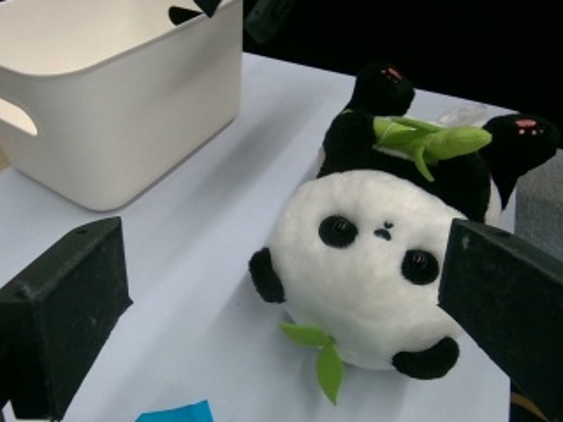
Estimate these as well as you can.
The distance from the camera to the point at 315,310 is 229 millimeters.
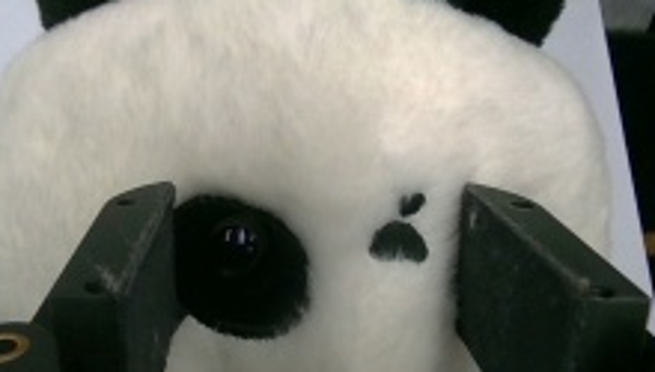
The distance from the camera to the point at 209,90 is 110 millimeters.
